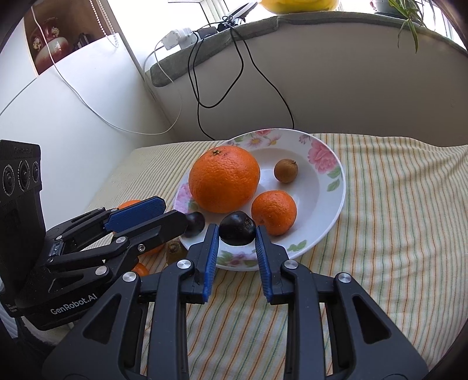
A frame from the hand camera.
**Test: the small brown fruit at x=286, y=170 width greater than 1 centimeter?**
yes

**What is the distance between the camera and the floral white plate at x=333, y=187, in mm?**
approximately 141 millimeters

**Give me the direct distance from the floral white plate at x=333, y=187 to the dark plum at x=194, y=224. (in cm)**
approximately 12.6 centimeters

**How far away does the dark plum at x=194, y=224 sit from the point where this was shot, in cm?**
approximately 15.3 centimeters

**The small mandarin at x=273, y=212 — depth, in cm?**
approximately 13.7 centimeters

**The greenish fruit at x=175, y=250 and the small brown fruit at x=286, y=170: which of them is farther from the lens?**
the small brown fruit

